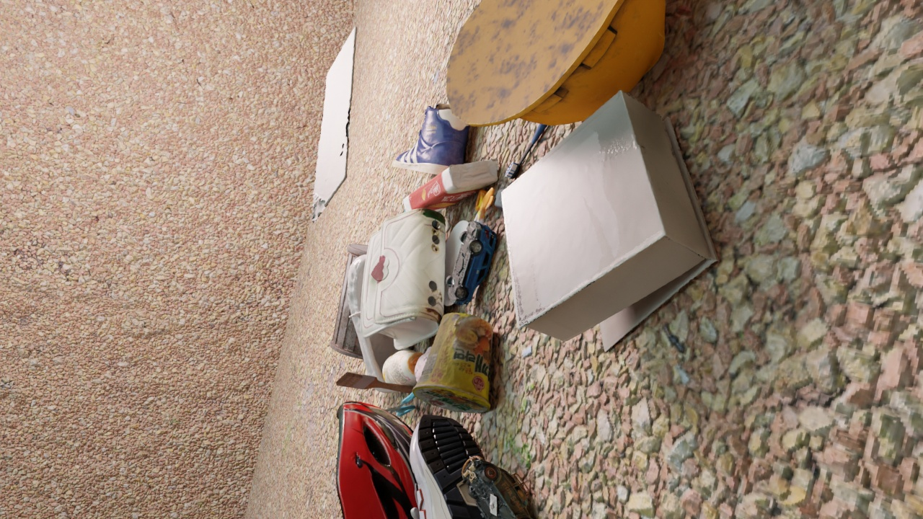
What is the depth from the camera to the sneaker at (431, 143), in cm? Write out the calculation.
Edges: (448, 105), (408, 169)
True size parallel to the image plane: about 13.2 cm
Size in pixels = sqrt((448 - 408)^2 + (169 - 105)^2) = 75 px
Focal length: about 660 px
Distance = focal length * true size / size in pixels = 660 * 13.2 / 75 = 116.2 cm
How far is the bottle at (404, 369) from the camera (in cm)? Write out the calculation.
Edges: (384, 381), (422, 353)
True size parallel to the image plane: about 7.6 cm
Size in pixels = sqrt((422 - 384)^2 + (381 - 353)^2) = 47 px
Distance = focal length * true size / size in pixels = 660 * 7.6 / 47 = 106.7 cm
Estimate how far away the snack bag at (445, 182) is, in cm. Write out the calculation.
Edges: (404, 209), (497, 161)
True size parallel to the image plane: about 16.5 cm
Size in pixels = sqrt((497 - 404)^2 + (209 - 161)^2) = 105 px
Distance = focal length * true size / size in pixels = 660 * 16.5 / 105 = 103.7 cm
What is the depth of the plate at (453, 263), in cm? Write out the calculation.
Edges: (458, 221), (448, 306)
True size parallel to the image plane: about 13.2 cm
Size in pixels = sqrt((458 - 448)^2 + (306 - 221)^2) = 86 px
Distance = focal length * true size / size in pixels = 660 * 13.2 / 86 = 101.3 cm
